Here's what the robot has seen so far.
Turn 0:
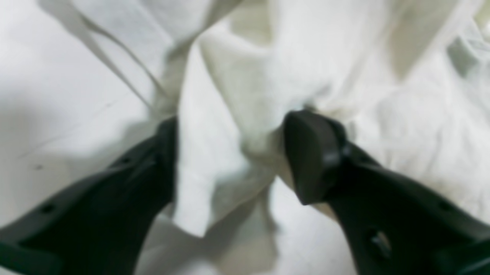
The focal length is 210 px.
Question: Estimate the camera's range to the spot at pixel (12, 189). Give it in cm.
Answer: It's about 8.9 cm away.

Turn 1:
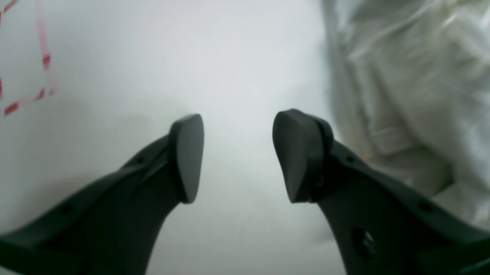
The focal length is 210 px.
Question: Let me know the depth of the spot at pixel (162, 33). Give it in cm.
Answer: About 23.5 cm.

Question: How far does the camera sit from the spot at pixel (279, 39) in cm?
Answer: 23.0 cm from the camera.

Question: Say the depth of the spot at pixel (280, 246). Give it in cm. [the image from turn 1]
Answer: 21.0 cm.

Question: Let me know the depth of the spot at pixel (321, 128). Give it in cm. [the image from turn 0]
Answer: Close to 7.9 cm.

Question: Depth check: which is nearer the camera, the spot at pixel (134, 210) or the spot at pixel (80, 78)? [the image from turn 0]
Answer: That's the spot at pixel (134, 210).

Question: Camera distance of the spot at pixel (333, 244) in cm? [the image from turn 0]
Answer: Depth: 12.5 cm.

